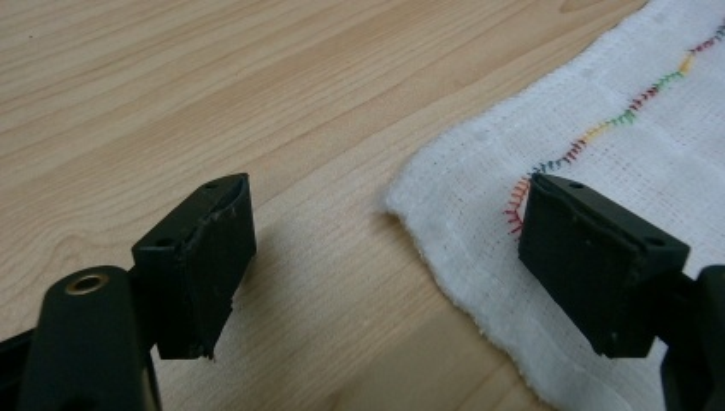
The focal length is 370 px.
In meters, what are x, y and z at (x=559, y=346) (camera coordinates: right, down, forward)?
(0.051, 0.036, 0.096)

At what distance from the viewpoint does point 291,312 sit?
0.098 m

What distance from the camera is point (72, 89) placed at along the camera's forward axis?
0.129m

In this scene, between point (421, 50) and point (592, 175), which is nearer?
point (592, 175)

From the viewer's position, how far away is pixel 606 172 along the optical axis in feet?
0.392

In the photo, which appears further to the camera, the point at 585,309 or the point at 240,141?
the point at 240,141

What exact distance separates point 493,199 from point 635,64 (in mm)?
87

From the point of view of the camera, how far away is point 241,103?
12.8cm

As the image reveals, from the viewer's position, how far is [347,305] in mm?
99

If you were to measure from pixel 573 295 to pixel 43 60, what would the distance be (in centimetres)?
18.5

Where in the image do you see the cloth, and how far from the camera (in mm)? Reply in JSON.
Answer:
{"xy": [616, 146], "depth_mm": 124}

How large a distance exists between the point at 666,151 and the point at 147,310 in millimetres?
156

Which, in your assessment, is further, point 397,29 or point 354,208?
point 397,29

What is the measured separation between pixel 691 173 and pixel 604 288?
8.3 centimetres

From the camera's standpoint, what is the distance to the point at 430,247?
107mm

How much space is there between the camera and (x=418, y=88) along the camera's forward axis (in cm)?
13.3

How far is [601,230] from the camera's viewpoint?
7.0cm

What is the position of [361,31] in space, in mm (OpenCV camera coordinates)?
(0, -68, 145)
